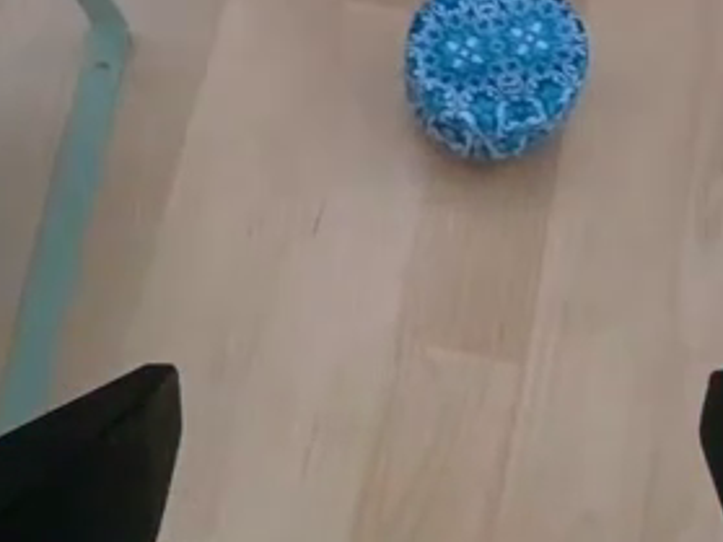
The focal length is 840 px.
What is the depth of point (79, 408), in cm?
9.0
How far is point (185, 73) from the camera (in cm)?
33.4
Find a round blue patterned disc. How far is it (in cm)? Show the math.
Location: (498, 37)
Edge pixels: (408, 66), (586, 66)
Span in pixels = 586 - 408 = 178 px
True span ≈ 6.1 cm
Depth = focal length · true span / span in pixels = 840 · 6.1 / 178 = 28.8 cm
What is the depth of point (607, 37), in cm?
33.0
